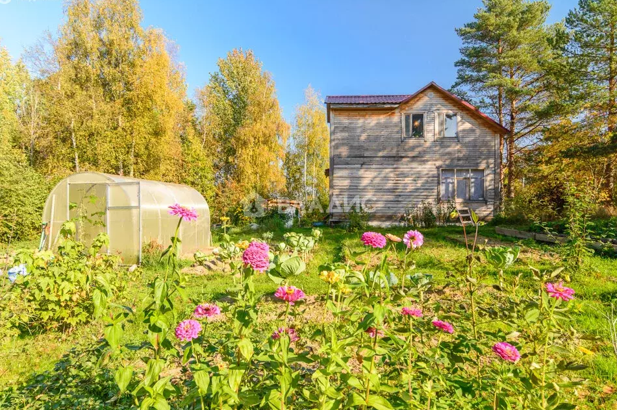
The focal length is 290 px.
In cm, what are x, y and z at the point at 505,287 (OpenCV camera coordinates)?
(121, 50, 181)

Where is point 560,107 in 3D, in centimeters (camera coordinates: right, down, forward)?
(1252, -485, 1464)

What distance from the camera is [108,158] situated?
1417cm

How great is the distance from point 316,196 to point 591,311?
852 inches

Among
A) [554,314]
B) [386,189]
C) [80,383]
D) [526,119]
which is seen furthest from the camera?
[526,119]

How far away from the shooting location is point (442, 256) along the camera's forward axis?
6.44 metres

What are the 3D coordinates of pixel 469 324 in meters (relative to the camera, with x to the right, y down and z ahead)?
(1.18, 0.87, 2.16)

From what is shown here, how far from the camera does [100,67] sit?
14737 mm

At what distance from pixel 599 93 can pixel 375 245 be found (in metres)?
19.1

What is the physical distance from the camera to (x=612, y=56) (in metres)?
13.6

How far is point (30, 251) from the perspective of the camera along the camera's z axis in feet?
9.63

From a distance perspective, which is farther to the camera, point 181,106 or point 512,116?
point 512,116

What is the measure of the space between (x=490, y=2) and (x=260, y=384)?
2425 cm

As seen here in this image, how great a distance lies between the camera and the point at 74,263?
3219mm

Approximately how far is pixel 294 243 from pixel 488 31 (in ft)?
67.6

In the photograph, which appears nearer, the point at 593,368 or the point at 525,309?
the point at 525,309

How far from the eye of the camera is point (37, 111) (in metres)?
15.7

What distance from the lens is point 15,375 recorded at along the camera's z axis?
259 centimetres

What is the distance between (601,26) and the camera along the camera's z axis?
1367cm

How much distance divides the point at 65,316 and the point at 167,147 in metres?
13.8

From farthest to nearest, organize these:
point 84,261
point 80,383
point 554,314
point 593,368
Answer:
point 84,261, point 593,368, point 80,383, point 554,314

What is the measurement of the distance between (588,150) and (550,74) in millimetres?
6090

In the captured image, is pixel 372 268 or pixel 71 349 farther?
pixel 71 349
